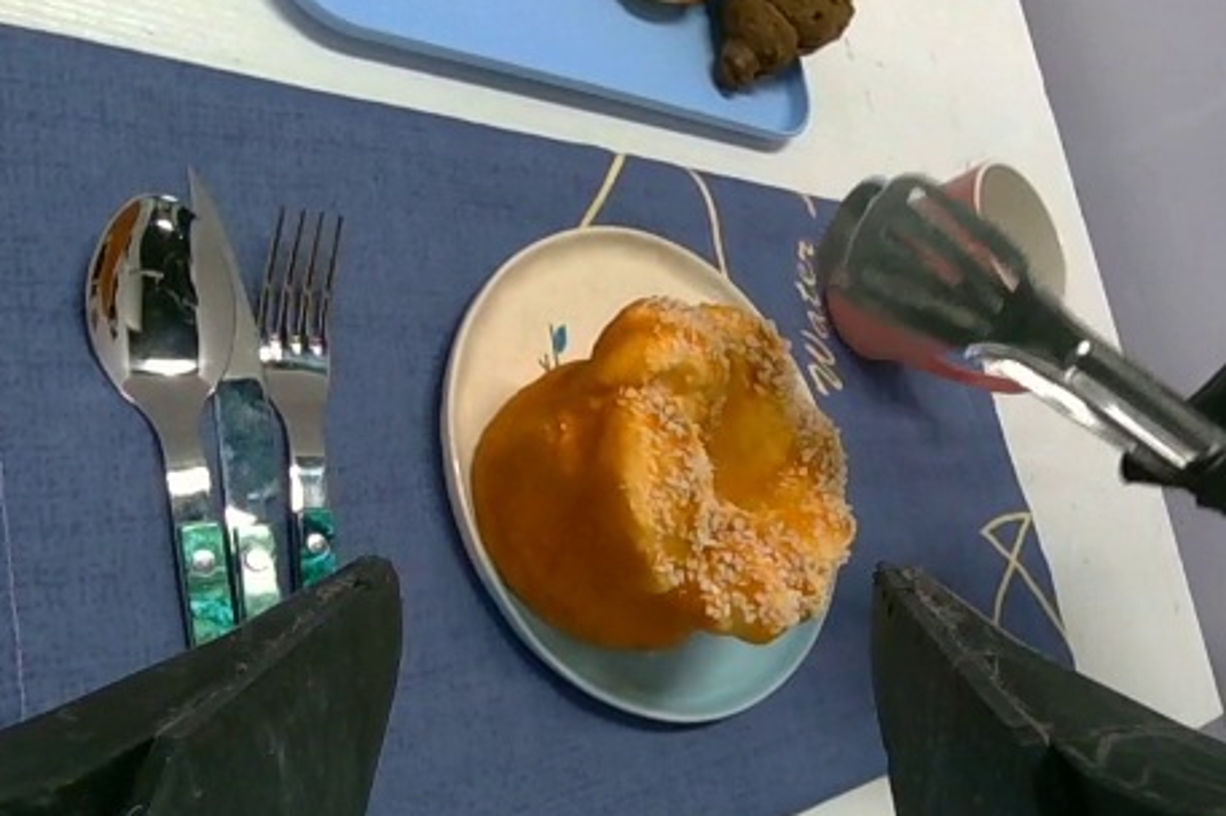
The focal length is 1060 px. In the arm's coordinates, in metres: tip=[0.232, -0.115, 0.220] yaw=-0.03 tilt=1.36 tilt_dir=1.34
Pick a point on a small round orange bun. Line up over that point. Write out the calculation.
Small round orange bun: pixel (655, 484)
Going straight down, the gripper lands at: (155, 735)
Error right in the picture: about 0.108 m
Error up in the picture: about 0.078 m
Picture right, in the arm's axes = (cos(yaw), sin(yaw)) = (cos(-0.03), sin(-0.03)) = (1.000, -0.030)
Picture up, in the arm's axes = (-sin(yaw), cos(yaw)) = (0.030, 1.000)
Move = error right * picture right + error up * picture up = 0.108 * (1.000, -0.030) + 0.078 * (0.030, 1.000) = (0.110, 0.075) m
New position = tip + move = (0.232, -0.115) + (0.110, 0.075) = (0.342, -0.040) m
Length of the move = sqrt(0.110^2 + 0.075^2) = 0.133 m
Lined up before moving (within 0.02 m)? 0.133 >= 0.02, so no
